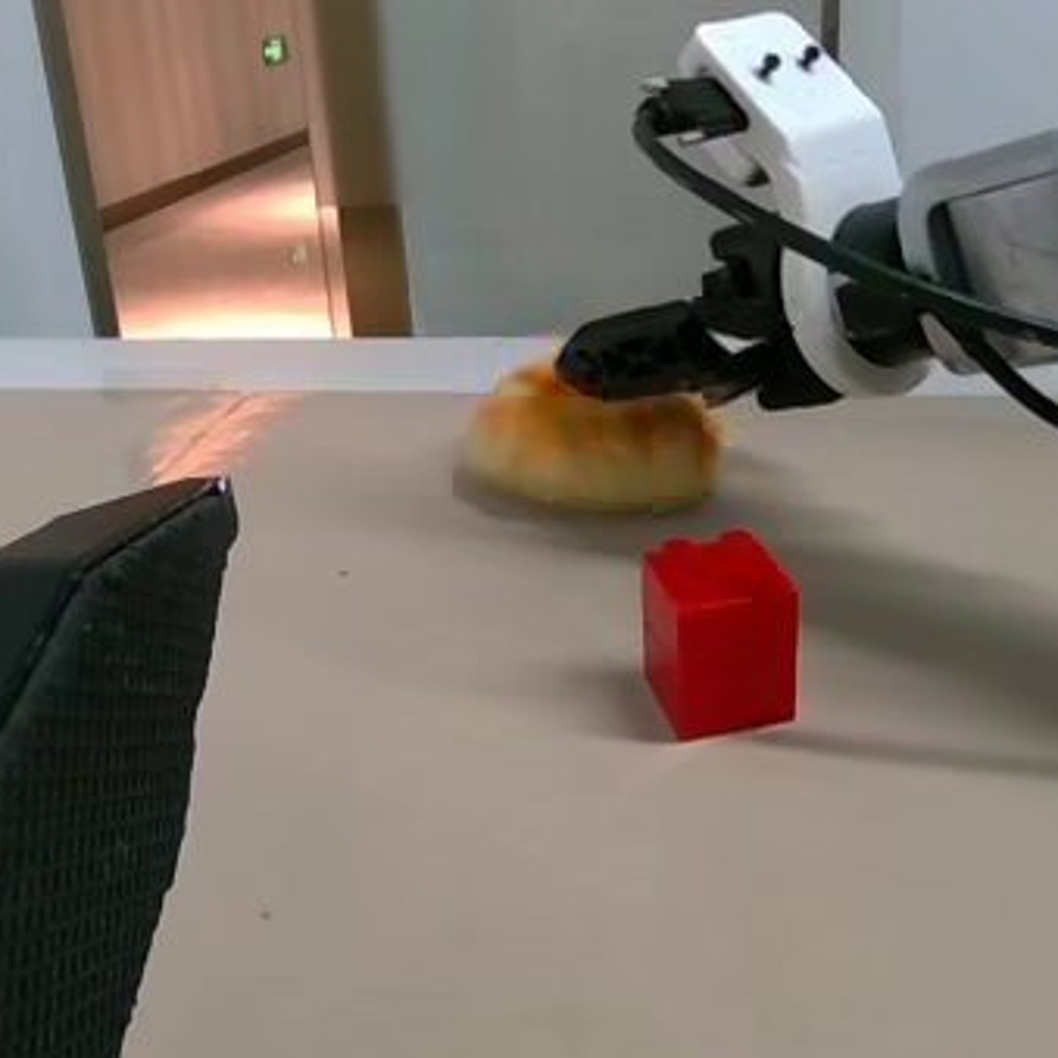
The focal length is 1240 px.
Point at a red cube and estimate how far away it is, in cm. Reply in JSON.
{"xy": [722, 631], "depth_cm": 28.9}
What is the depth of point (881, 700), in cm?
31.0
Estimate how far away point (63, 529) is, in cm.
8.5
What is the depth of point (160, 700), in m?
0.083
